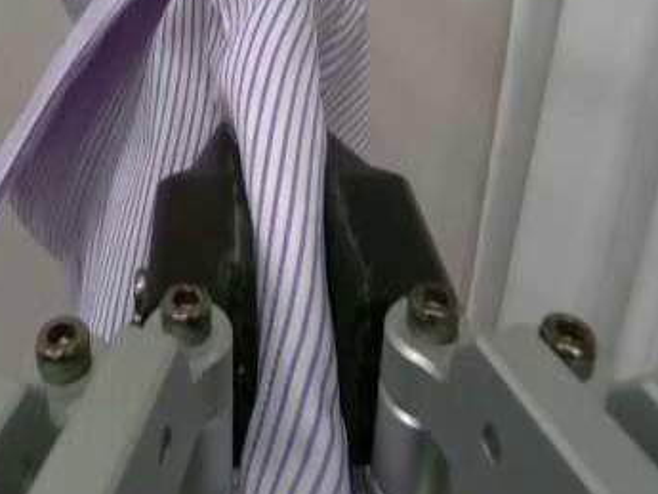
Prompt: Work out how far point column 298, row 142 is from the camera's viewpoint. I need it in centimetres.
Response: About 12 cm from the camera.

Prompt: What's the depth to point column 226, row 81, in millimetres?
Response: 123 mm, roughly.

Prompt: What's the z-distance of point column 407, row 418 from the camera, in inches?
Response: 4 in, roughly.

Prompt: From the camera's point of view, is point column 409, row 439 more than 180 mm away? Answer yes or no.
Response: No

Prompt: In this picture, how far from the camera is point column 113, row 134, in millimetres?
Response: I'd say 154 mm.

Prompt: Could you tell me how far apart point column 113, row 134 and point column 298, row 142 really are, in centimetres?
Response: Straight line: 6 cm.

